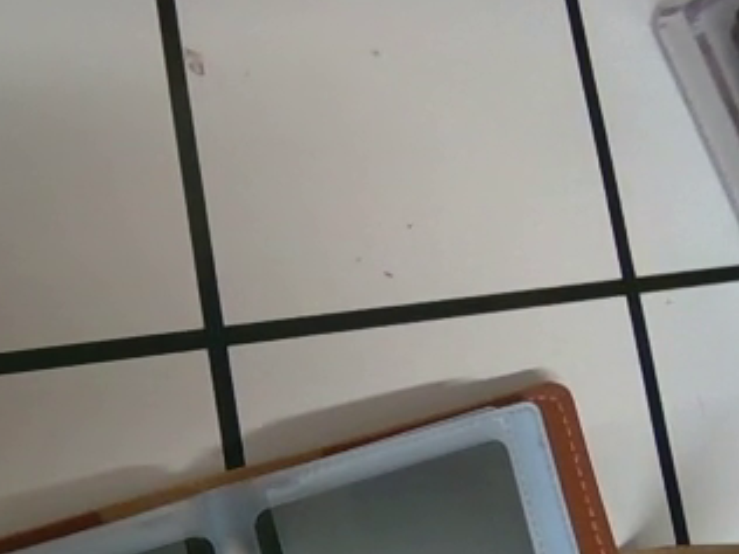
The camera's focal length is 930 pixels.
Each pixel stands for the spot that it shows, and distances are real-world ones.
Q: Between point x=351, y=316 and point x=707, y=162, what's the distance?
A: approximately 10.5 cm
Q: Which one is more in the foreground, point x=256, y=312 or point x=707, y=162?
A: point x=256, y=312
Q: Work out whether point x=351, y=316 or point x=698, y=347 is the more distant one.
A: point x=698, y=347
Q: Along the viewing direction, how far away is point x=216, y=244?
A: approximately 18.1 cm
Q: Range to point x=377, y=309?
A: approximately 19.1 cm
Q: distance from camera to point x=132, y=82?
A: approximately 18.1 cm
Q: How far do you reckon point x=377, y=309 is from point x=698, y=347?
A: approximately 8.3 cm
